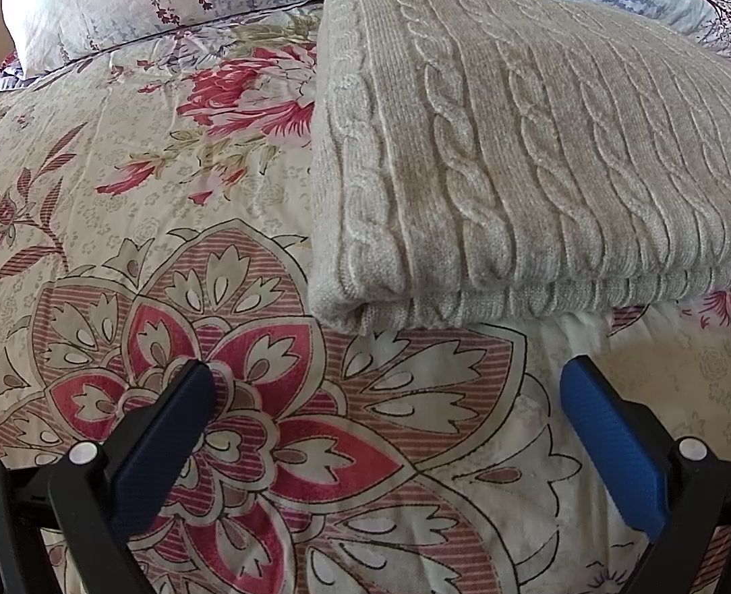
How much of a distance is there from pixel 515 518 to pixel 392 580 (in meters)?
0.034

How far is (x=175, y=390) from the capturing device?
0.093m

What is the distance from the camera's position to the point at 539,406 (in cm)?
10.6

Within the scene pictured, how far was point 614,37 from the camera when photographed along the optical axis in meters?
0.135

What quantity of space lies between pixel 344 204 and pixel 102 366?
100 mm

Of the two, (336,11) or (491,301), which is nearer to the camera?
(491,301)

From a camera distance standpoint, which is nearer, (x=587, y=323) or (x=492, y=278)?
(x=492, y=278)

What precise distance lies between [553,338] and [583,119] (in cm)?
7.3

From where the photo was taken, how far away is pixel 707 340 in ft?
0.359

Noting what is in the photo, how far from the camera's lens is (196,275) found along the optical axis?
0.138m

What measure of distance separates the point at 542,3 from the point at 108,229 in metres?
0.235

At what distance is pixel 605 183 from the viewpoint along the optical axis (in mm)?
106

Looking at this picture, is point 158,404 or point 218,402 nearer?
point 158,404

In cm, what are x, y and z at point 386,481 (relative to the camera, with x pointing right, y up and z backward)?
(0.5, -4.8, -9.9)

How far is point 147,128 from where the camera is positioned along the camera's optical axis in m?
0.193

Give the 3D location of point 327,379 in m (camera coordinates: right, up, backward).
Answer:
(-0.011, -0.023, -0.115)

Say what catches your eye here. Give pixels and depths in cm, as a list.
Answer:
- flowered bedspread [123,228]: 15.4 cm
- sweater [554,168]: 10.7 cm

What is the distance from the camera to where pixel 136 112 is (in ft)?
0.668
